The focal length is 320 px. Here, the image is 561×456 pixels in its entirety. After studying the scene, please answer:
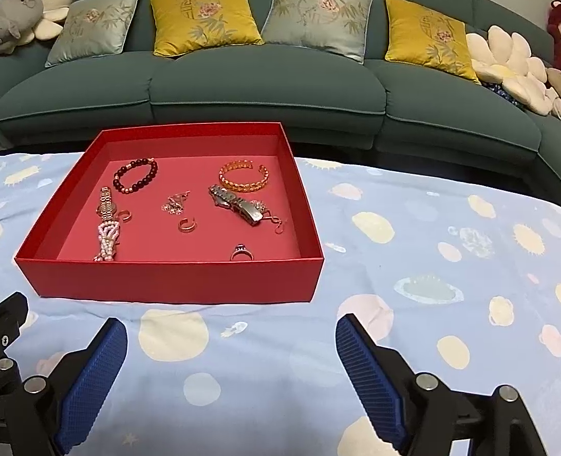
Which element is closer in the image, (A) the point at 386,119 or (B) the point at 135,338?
(B) the point at 135,338

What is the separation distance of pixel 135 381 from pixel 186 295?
2.92 inches

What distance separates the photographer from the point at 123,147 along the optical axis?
37.1cm

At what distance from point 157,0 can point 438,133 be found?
120.5 cm

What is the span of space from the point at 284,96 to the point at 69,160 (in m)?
0.605

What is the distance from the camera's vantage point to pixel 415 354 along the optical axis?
8.41 inches

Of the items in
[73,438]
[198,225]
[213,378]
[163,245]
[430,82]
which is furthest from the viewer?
[430,82]

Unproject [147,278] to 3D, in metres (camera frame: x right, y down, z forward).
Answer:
(-0.092, 0.035, 0.205)

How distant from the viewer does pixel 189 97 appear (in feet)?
2.683

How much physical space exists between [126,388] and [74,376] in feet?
0.437

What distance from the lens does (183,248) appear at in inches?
10.91

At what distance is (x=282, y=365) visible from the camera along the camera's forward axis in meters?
0.202

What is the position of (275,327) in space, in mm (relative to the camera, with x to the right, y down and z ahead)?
(-3, 72, 224)

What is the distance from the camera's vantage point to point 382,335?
0.225 metres

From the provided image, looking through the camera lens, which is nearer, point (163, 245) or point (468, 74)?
point (163, 245)

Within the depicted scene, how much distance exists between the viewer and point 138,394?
172mm

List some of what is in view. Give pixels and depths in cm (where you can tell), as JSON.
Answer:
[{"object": "gold open cuff bangle", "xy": [243, 176]}, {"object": "shallow red cardboard box", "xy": [172, 281], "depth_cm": 21.0}]

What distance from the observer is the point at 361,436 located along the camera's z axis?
0.166 meters
